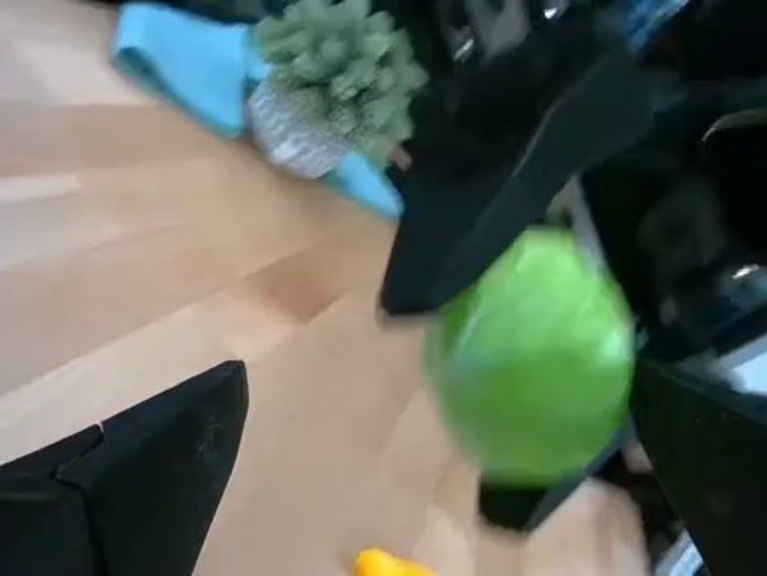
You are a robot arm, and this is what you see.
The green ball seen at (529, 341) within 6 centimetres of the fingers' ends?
yep

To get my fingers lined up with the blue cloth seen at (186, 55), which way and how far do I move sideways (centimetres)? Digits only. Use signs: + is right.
-16.6

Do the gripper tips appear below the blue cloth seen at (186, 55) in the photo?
yep

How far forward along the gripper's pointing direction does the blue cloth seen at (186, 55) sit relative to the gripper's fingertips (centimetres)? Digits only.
35.7

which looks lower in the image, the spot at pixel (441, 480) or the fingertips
the spot at pixel (441, 480)

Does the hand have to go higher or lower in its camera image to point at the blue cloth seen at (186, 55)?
up

